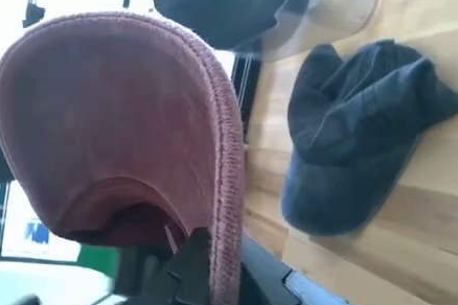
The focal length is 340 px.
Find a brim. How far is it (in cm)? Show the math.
Pixel: (334, 196)
Edges: (281, 197), (394, 185)
Size in the image = √((394 - 281)² + (197 - 185)²) = 114 px
True size ≈ 11.6 cm
Depth = focal length · true size / size in the image = 340 · 11.6 / 114 = 34.6 cm
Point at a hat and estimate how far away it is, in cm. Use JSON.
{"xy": [368, 99], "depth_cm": 28.4}
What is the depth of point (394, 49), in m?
0.306
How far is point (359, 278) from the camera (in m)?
0.330
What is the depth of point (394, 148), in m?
0.298
